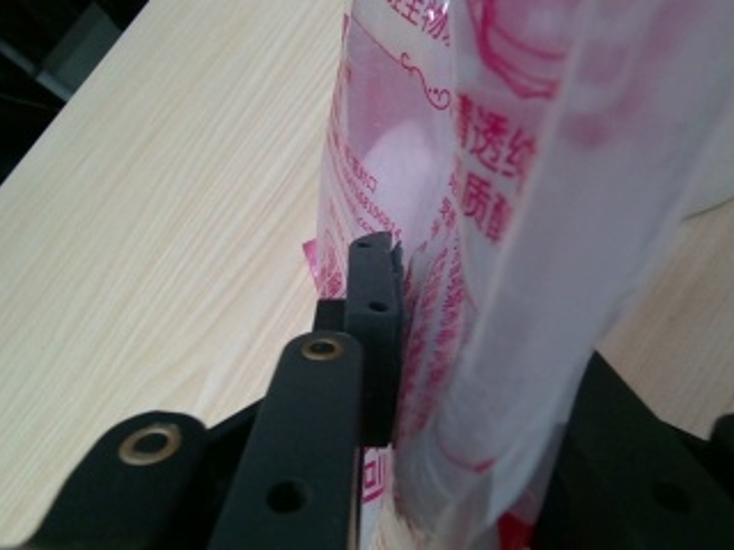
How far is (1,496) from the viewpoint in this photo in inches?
9.84

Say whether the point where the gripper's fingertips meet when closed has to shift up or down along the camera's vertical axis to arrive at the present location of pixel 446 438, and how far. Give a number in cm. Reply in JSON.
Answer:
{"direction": "down", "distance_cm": 2.0}

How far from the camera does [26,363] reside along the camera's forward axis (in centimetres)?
29.1

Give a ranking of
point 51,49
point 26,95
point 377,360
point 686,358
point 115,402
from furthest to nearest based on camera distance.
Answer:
point 26,95
point 51,49
point 115,402
point 686,358
point 377,360

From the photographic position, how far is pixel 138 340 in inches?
9.70

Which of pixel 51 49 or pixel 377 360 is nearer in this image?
pixel 377 360

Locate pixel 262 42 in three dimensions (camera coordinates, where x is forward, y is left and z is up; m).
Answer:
(0.314, 0.065, 0.146)

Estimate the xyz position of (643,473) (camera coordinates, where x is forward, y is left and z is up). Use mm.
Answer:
(53, -30, -22)

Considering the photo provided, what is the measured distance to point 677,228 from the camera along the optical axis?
0.142 m

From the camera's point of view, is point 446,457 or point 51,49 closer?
point 446,457

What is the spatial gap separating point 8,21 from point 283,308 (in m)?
1.659

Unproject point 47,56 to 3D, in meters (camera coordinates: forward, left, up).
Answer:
(1.391, 0.886, 0.608)

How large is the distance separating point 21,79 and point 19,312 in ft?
4.825

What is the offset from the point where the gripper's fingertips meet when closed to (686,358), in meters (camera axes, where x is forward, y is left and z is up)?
(0.016, -0.071, -0.020)

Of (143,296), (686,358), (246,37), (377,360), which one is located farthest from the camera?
(246,37)

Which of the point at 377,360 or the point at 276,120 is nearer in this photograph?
the point at 377,360

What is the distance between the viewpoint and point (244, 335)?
21.1 cm

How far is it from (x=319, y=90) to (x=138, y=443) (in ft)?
0.761

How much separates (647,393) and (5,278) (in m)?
0.399

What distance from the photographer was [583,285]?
5.6 cm

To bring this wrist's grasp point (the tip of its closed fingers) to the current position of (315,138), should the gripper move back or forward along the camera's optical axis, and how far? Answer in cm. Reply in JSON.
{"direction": "forward", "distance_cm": 13.3}

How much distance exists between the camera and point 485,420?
2.46 inches

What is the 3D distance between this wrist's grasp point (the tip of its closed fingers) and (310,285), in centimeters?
9.9

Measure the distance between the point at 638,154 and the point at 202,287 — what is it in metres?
0.216

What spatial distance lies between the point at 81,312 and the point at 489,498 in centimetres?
28.2

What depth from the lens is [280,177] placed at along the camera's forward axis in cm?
24.5

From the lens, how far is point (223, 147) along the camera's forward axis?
11.12 inches
